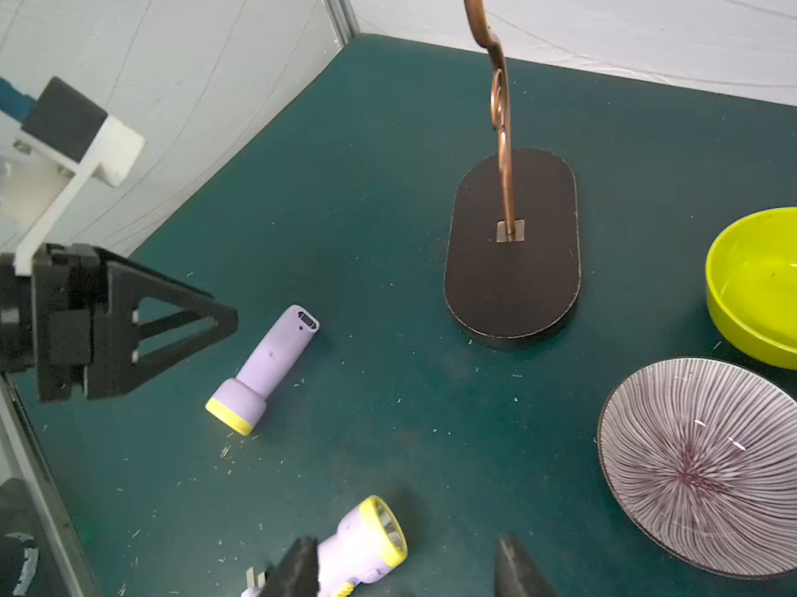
> left or right of the jaws: the striped bowl at (716, 470)
right
> Looking down the gripper's axis, how far ahead of the tips is the striped bowl at (716, 470)?
5.4 inches
